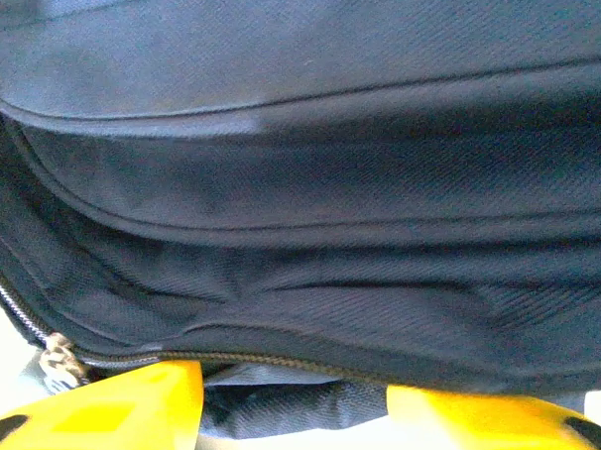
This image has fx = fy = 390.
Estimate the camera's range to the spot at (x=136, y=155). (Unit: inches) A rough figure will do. 4 in
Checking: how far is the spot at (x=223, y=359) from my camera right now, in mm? 84 mm
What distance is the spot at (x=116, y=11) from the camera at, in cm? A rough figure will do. 10 cm
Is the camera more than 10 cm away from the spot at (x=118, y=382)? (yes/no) No
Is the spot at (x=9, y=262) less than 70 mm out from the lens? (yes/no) No
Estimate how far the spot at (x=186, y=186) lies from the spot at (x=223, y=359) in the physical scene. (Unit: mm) 47 mm
